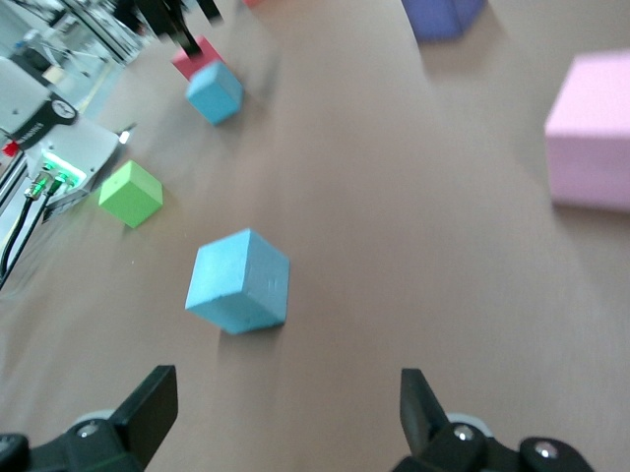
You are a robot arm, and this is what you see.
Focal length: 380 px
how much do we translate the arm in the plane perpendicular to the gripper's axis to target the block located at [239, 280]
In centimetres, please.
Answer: Left by 4.7 centimeters / up by 1.3 centimeters.
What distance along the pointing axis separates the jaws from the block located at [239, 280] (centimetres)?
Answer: Approx. 12.7 centimeters.
